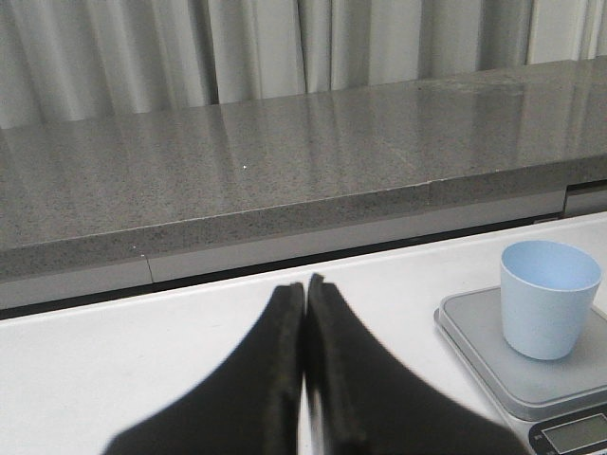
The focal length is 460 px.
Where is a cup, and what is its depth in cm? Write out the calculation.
Location: (549, 299)
Endpoints: (551, 241), (551, 360)
Apparent span = 360 - 241 = 119 px
Actual span ~ 10.2 cm
Depth = focal length * actual span / apparent span = 460 * 10.2 / 119 = 39.4 cm
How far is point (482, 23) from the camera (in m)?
1.189
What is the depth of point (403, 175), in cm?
63.7
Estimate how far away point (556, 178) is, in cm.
64.7
